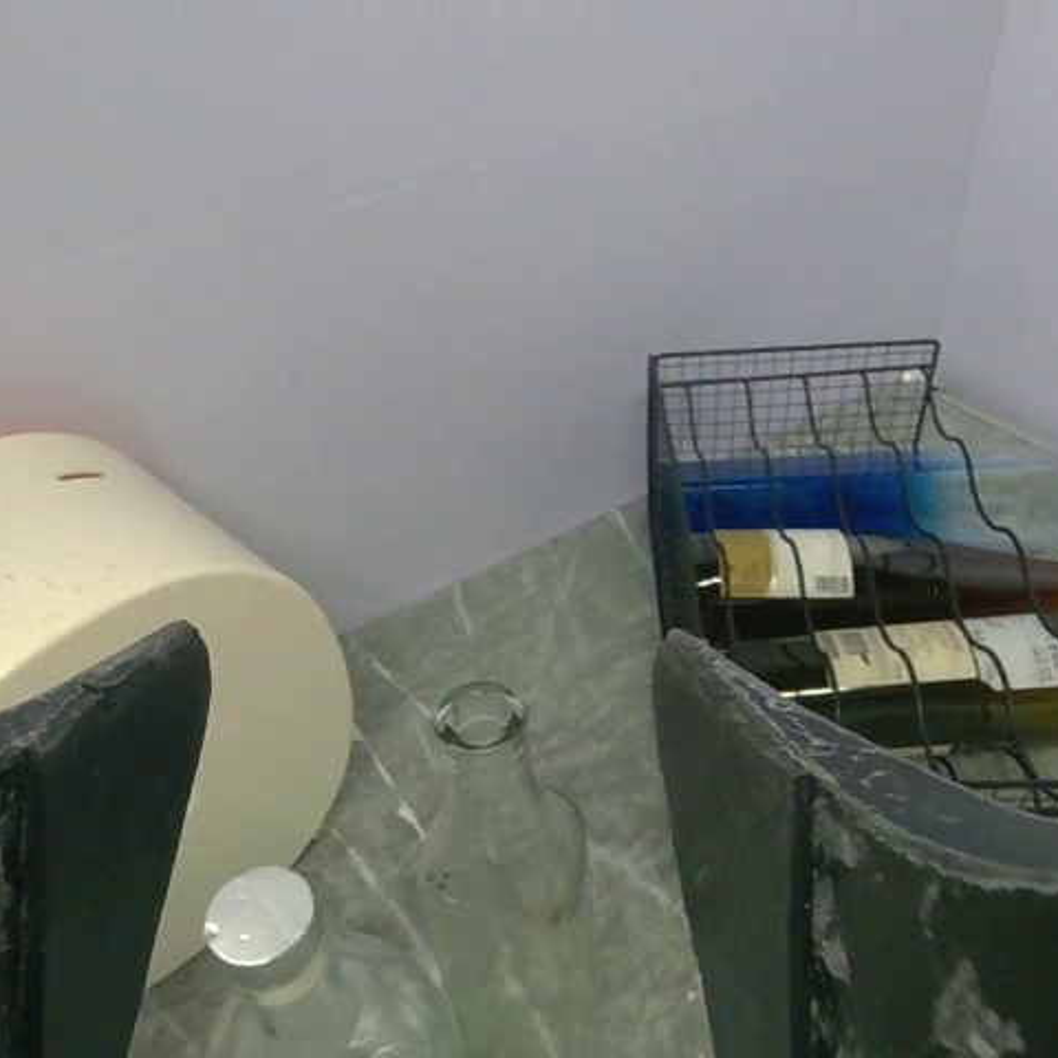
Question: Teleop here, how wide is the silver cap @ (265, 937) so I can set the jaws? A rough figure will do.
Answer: Roughly 0.03m

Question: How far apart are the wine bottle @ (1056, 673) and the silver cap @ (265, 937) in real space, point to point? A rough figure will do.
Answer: Roughly 0.44m

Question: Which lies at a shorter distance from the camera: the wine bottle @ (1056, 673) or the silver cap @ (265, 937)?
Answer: The silver cap

